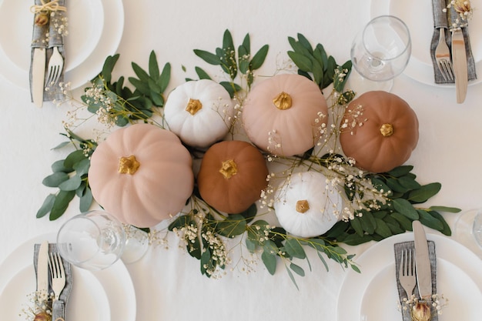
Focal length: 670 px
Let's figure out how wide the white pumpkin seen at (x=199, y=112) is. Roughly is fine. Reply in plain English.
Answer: Around 4 in across.
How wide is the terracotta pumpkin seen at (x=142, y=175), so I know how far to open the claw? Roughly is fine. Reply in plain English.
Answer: I'd estimate 6 in.
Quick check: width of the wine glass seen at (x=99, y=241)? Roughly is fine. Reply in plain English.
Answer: Something like 3 in.
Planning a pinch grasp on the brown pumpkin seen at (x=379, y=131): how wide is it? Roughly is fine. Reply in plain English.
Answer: roughly 5 in
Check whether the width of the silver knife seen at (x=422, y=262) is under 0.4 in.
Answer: no
